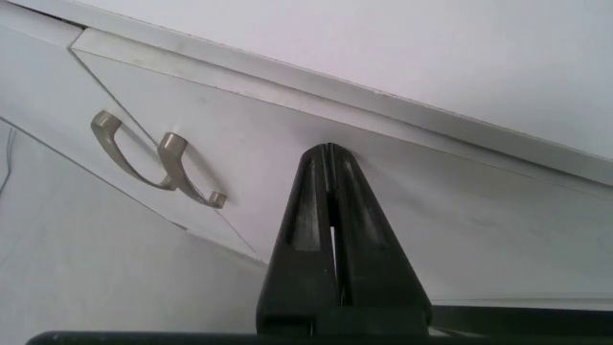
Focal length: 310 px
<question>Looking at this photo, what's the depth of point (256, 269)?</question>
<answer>991 mm.</answer>
